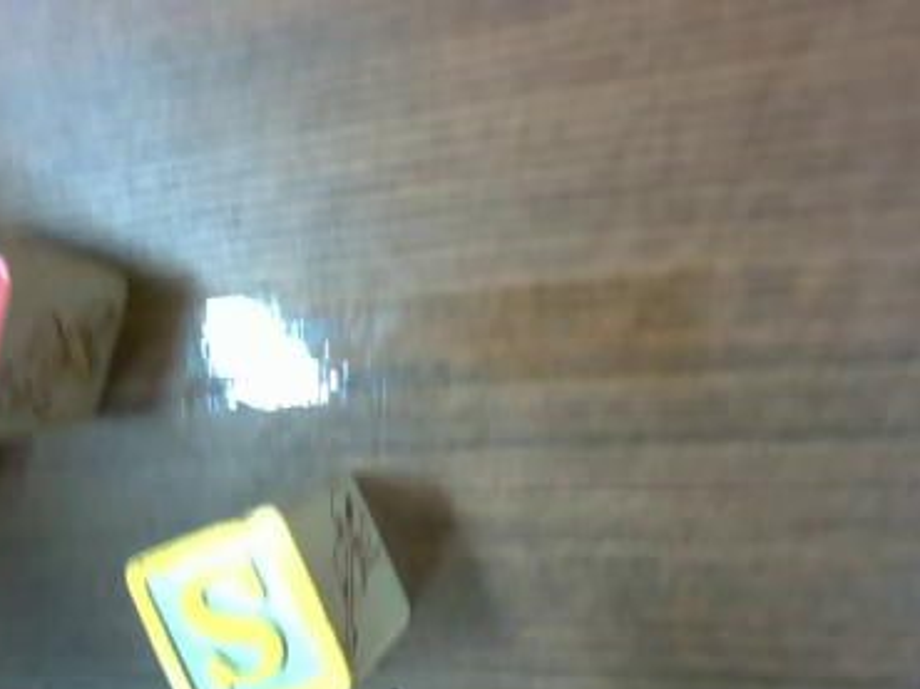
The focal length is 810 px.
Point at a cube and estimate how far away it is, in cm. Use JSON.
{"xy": [269, 595], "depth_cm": 10.9}
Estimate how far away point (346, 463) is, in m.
0.142
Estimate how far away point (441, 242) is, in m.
0.132
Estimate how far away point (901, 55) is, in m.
0.110
